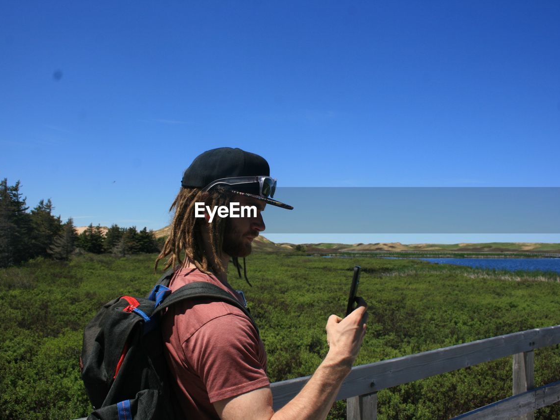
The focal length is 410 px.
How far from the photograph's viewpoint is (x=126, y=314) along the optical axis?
1120 mm

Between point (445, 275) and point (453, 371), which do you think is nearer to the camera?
point (453, 371)

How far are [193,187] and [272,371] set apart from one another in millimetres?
6156

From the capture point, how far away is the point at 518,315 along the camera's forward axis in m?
12.7

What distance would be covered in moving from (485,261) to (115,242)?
191ft

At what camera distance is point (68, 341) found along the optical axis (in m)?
8.11

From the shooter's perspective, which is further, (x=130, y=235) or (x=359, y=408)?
(x=130, y=235)

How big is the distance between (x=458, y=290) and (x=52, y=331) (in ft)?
53.4

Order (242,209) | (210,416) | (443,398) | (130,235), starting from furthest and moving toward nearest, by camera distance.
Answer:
(130,235) → (443,398) → (242,209) → (210,416)

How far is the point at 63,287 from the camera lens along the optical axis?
16.0 m

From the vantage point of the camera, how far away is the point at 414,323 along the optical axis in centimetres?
1136

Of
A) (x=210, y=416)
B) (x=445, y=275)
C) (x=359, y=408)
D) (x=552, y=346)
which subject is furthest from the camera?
(x=445, y=275)

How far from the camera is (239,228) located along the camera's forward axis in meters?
1.38

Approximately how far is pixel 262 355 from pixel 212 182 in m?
0.56

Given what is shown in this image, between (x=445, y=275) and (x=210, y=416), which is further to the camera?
(x=445, y=275)

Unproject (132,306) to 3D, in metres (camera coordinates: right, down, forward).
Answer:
(-0.42, 0.28, 1.16)

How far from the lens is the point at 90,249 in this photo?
50.1 meters

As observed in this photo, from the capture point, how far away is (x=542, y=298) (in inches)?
652

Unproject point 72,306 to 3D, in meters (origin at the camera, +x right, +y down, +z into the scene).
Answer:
(-6.05, 2.83, 11.95)

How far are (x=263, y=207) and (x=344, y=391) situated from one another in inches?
48.1

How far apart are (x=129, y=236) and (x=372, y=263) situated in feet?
104

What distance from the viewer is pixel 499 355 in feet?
10.2

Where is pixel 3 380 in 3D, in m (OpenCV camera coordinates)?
(-4.19, 2.58, 6.19)
